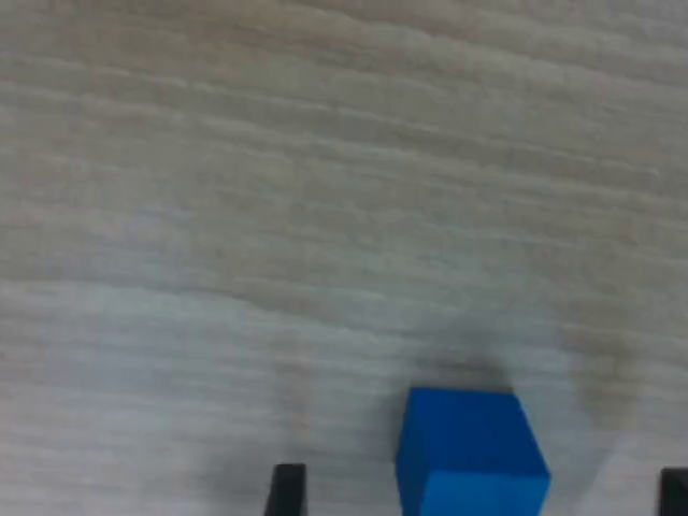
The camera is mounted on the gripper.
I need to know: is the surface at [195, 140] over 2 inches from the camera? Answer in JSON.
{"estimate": true}
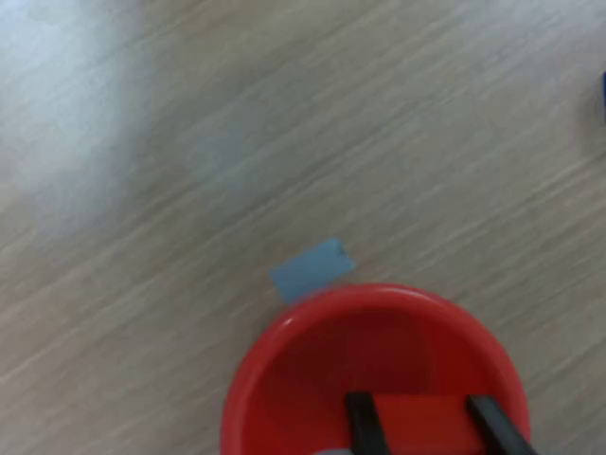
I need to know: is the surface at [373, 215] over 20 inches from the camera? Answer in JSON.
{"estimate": false}
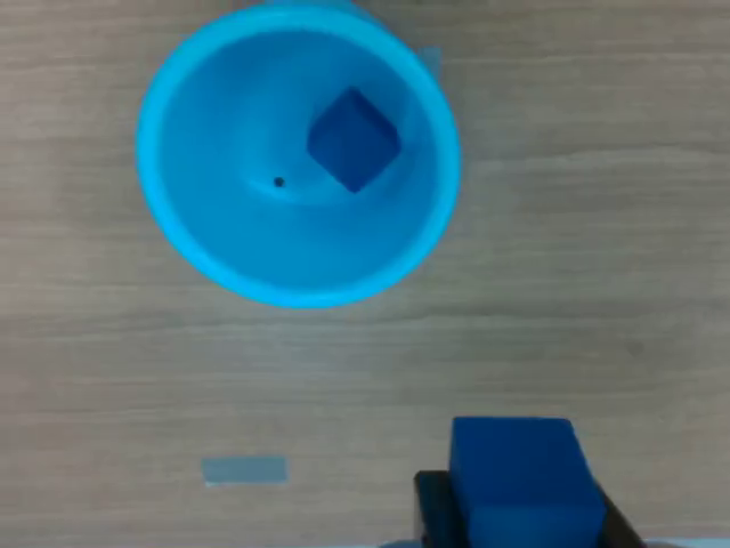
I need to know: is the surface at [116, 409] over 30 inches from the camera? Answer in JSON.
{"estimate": false}
